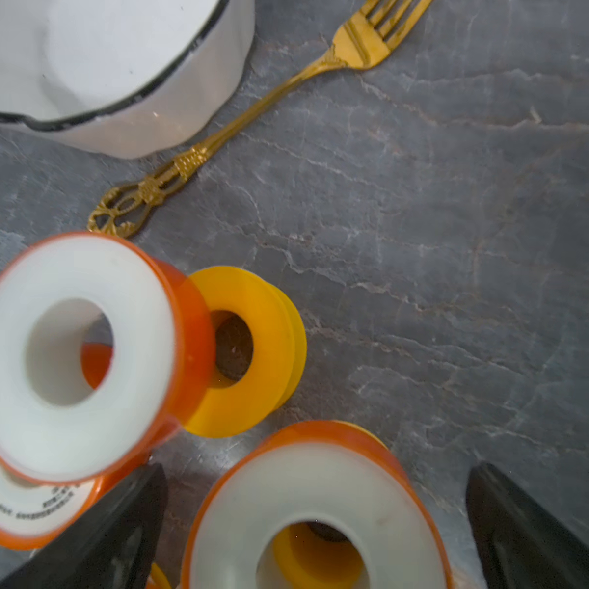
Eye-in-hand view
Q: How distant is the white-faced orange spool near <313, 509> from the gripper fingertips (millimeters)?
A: About 7 millimeters
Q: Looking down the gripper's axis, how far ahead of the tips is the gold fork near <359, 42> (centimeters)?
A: About 12.1 centimeters
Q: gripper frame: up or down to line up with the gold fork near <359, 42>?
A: Up
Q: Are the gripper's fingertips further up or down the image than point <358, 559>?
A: Up
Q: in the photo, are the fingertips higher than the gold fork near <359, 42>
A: No
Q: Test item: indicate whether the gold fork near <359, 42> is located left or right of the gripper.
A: Right
